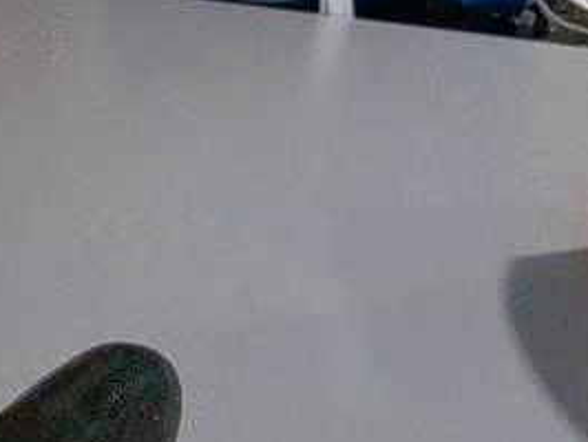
In terms of distance to the camera, which is greater: the surface at (538, 7) or the surface at (78, 409)? Return JSON. -> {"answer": "surface at (538, 7)"}
I want to know how far the surface at (149, 235) is from the camera. (in mm) Return JSON. -> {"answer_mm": 332}
The surface at (71, 425) is how far from the camera? (in mm) Return JSON. -> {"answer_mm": 77}
Depth of the surface at (471, 328) from the viewer? (in mm) Return JSON. -> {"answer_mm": 299}
depth of the surface at (286, 363)
(in mm) Return JSON. -> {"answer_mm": 267}
what depth is the surface at (111, 381) at
(in mm) Return JSON. -> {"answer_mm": 86}
How far do you reckon the surface at (78, 409) is from the surface at (111, 381)? (in mm) Return JSON. -> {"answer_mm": 7}
